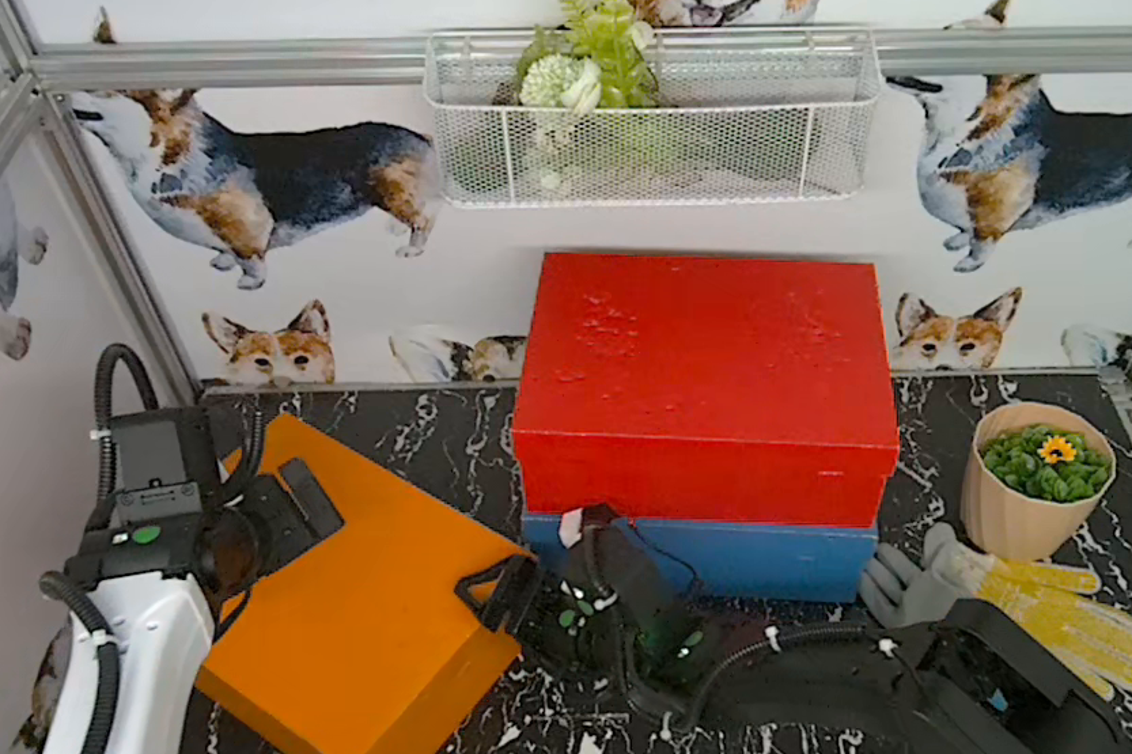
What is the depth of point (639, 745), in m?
0.94
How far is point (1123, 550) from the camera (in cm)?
108.0
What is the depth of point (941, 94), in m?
1.01
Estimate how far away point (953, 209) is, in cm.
111.6
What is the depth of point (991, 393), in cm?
123.0
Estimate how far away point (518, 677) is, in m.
0.99
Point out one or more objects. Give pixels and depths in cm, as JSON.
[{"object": "red shoebox", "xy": [768, 382], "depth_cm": 93.2}, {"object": "white wire mesh basket", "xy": [748, 112], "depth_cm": 85.7}, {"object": "beige flower pot", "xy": [1038, 474], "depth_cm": 99.3}]
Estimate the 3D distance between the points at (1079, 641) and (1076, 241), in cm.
45.1
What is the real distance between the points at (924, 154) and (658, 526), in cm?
50.1
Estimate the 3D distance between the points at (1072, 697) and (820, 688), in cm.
14.2
